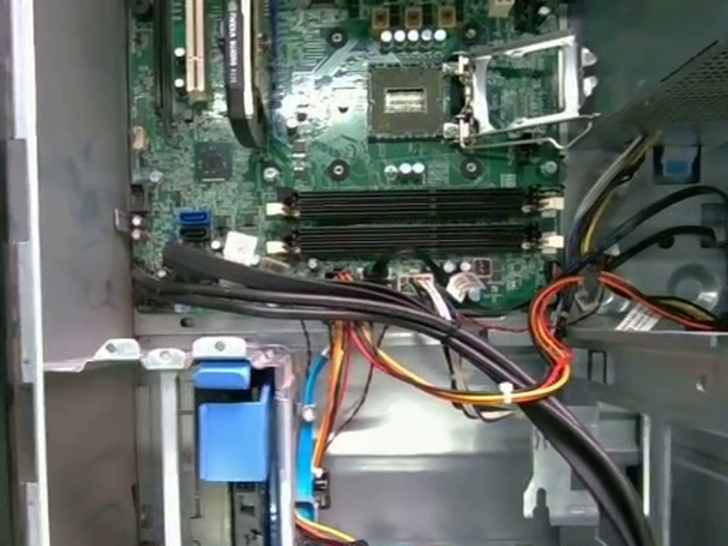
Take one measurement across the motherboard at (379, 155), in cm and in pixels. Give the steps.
Actual size ≈ 24.5 cm
Edges: (131, 155), (559, 155)
Size in the image = 559 - 131 = 428 px
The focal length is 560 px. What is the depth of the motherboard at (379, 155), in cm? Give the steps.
Depth = focal length · actual size / size in the image = 560 · 24.5 / 428 = 32.1 cm
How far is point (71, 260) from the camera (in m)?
0.255
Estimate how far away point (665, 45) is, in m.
0.229
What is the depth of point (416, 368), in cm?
34.2
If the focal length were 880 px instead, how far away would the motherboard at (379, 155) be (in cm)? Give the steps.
Depth = focal length · actual size / size in the image = 880 · 24.5 / 428 = 50.4 cm
